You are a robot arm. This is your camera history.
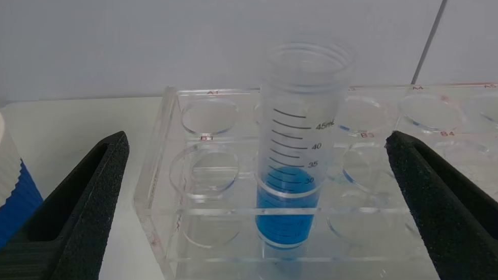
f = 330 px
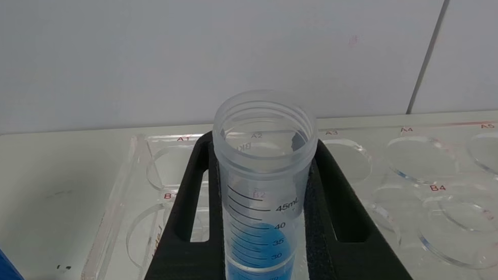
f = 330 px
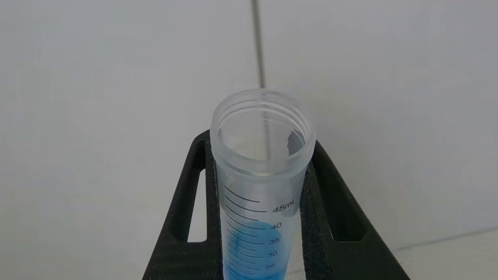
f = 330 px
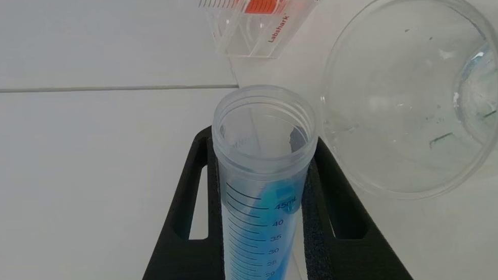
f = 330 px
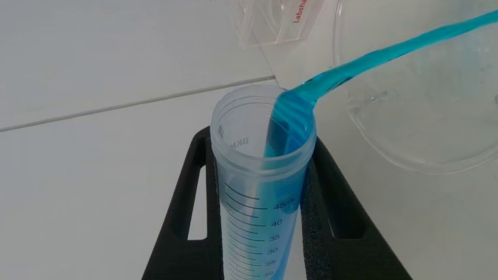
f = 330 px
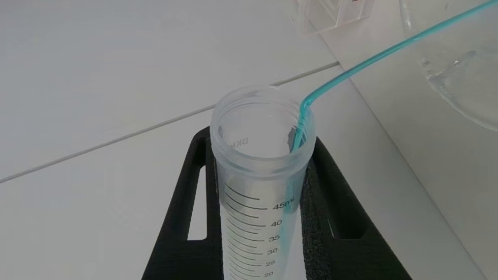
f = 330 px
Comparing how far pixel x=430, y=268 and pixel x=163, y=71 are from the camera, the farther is pixel x=163, y=71.
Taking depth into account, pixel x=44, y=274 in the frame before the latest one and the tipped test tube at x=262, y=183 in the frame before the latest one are 11.6 in apart.
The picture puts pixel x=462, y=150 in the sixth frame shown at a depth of 11.9 in.
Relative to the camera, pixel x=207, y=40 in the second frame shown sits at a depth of 9.5 in.
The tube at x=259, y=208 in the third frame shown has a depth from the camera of 4.2 in.
